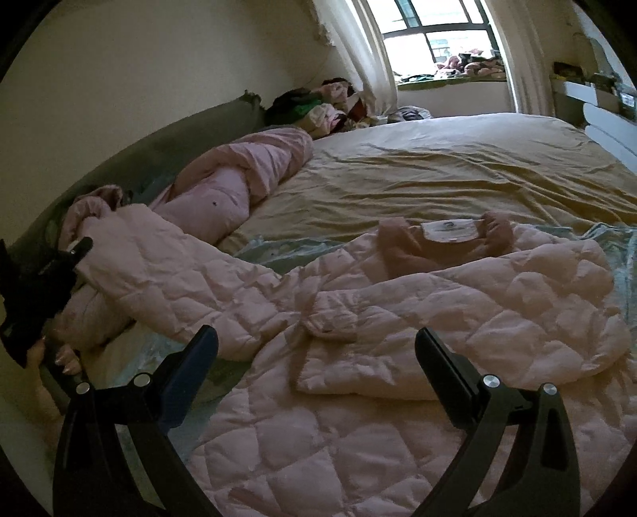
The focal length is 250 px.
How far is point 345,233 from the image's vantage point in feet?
1.727

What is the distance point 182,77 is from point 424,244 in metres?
2.066

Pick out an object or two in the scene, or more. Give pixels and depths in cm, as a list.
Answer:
- dark headboard (179, 131): 120.8 cm
- pale pink quilted coat (398, 318): 25.3 cm
- beige sheet (438, 167): 61.5 cm
- rolled pink duvet (238, 179): 80.3 cm

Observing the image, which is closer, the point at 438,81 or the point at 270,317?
the point at 270,317

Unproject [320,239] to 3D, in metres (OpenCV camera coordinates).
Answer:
(0.005, -0.048, 0.537)

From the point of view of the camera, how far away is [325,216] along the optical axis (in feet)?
2.027

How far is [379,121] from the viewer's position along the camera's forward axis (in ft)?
6.055

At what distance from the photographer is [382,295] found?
0.292m

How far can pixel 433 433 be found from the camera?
163 mm

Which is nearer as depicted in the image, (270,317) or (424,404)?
(424,404)

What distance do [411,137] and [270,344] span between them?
1046mm

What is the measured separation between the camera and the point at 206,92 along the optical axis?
1465 millimetres

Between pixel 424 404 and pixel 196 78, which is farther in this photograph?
pixel 196 78

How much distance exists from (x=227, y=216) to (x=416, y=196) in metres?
0.572

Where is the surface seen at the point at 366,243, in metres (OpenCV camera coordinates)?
(0.079, -0.029, 0.399)

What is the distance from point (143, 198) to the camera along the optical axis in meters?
0.717

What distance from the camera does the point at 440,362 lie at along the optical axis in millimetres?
83

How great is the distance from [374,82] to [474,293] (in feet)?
7.816
